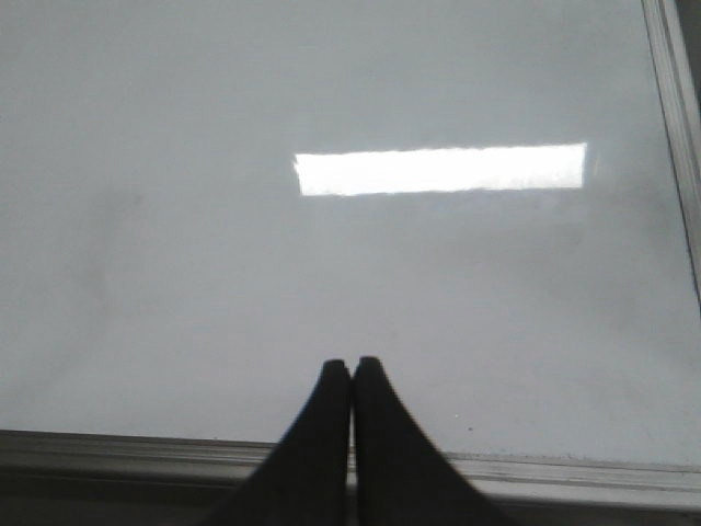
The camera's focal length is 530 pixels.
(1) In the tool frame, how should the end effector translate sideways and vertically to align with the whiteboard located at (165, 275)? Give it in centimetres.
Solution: 10.8 cm to the left, 5.2 cm down.
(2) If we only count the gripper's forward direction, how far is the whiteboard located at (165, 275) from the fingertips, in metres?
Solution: 0.191 m.
